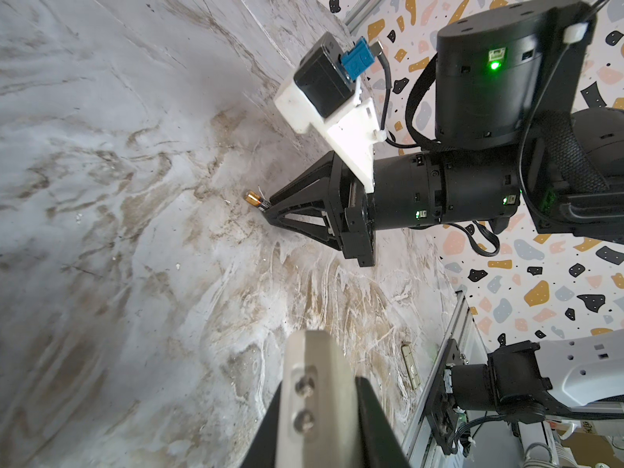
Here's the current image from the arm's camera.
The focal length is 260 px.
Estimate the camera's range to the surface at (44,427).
122 millimeters

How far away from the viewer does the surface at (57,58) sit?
181 millimeters

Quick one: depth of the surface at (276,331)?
228 millimeters

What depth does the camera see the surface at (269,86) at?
344 millimeters

